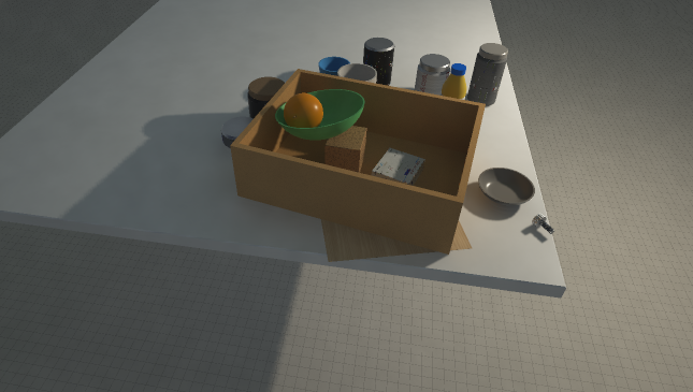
Find the depth of the bowl at (333, 113). Answer: About 38.3 in.
What's the camera-distance offset of the can at (379, 58) beyond the box at (346, 149)? Answer: 9.5 in, approximately.
Say which is more distant from the camera: the spot at (254, 113) or the spot at (222, 388). Answer: The spot at (222, 388), by depth.
